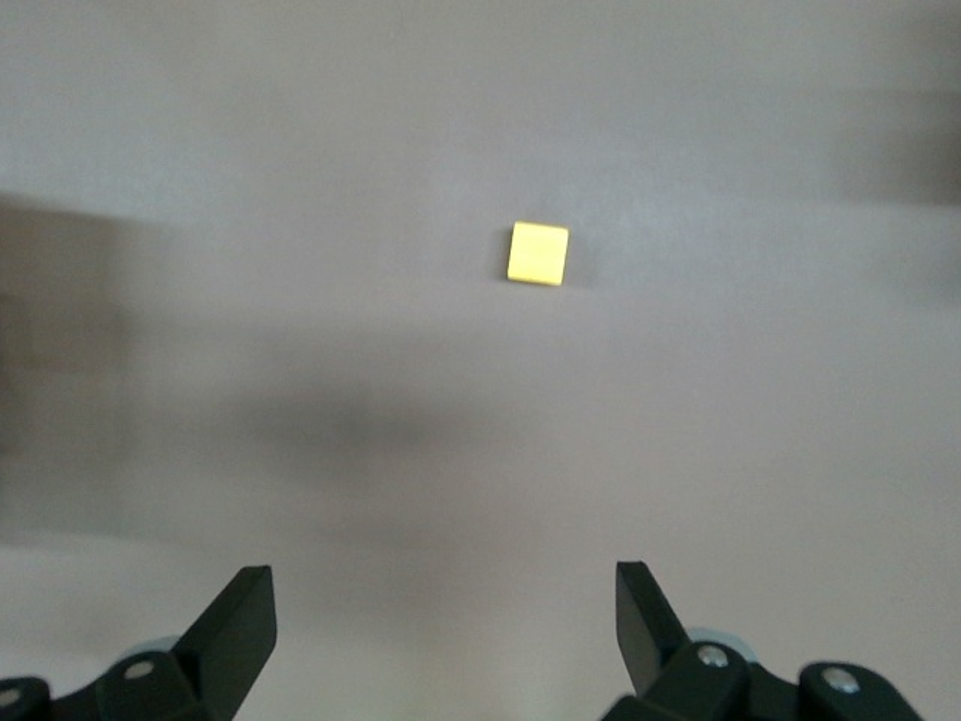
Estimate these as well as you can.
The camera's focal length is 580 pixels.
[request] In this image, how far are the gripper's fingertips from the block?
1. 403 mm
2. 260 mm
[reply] 1
